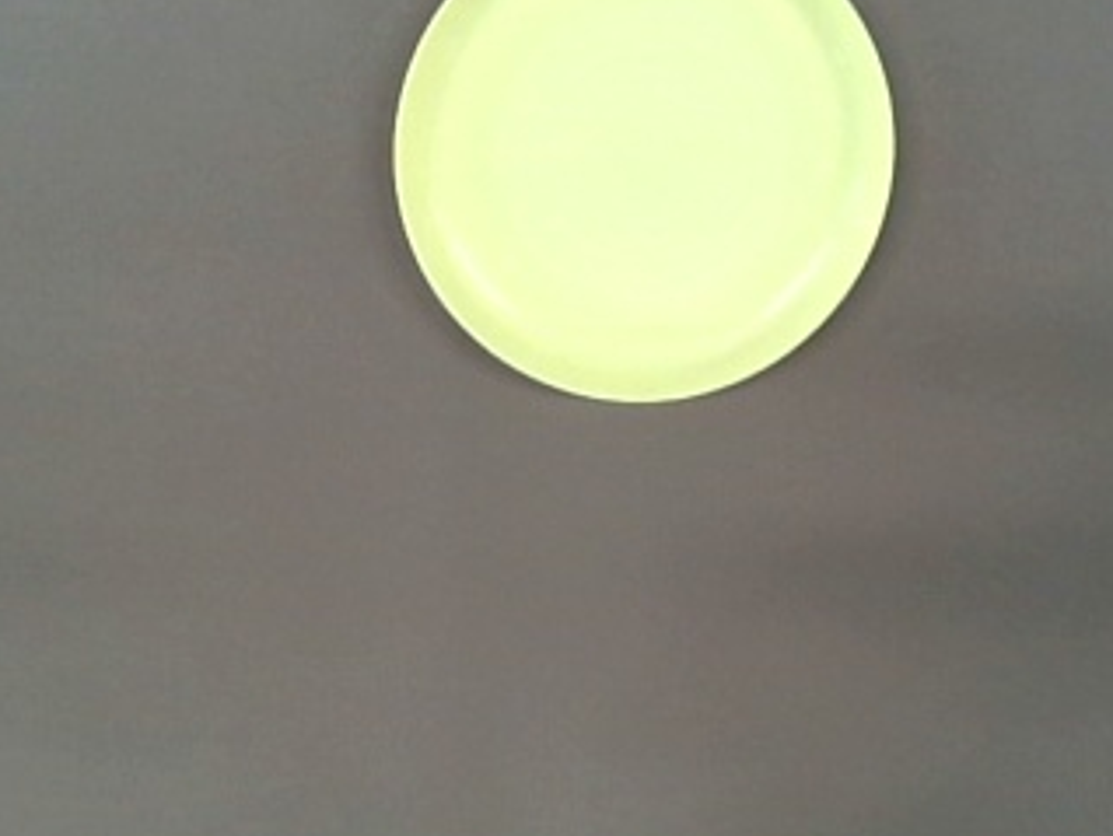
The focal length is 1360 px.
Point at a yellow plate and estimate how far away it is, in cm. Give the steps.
Pixel: (645, 148)
Opposite edges: (393, 150), (894, 150)
Size in pixels = 894 - 393 = 501 px
True size ≈ 18.5 cm
Depth = focal length × true size / size in pixels = 1360 × 18.5 / 501 = 50.2 cm
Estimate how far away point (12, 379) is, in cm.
55.1
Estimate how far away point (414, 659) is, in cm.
57.9
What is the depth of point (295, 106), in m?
0.515
